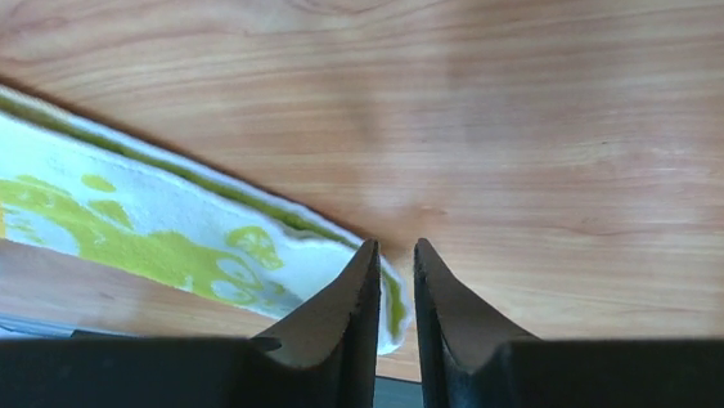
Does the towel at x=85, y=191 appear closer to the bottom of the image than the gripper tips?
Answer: no
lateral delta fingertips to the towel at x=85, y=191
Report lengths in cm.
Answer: left by 14 cm
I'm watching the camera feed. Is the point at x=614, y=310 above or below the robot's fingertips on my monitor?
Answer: below
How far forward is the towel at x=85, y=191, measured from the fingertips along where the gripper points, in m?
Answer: 0.06 m
